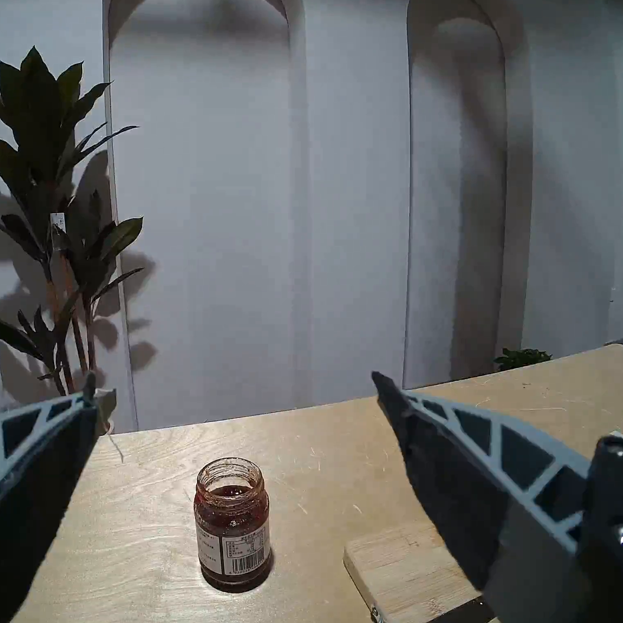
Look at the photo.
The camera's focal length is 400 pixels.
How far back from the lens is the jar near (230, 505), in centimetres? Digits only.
27
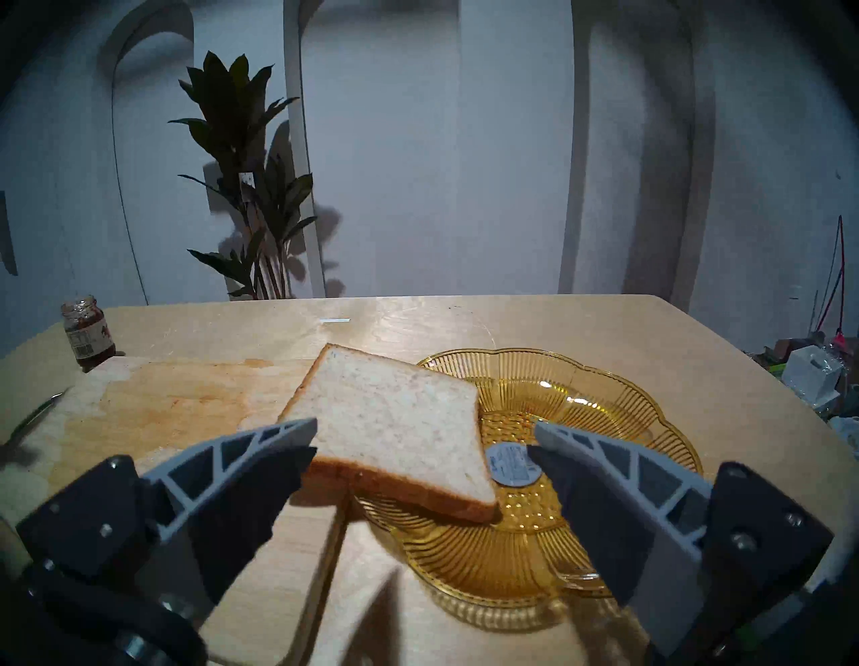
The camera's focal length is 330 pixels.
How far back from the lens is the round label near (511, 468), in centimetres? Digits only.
21
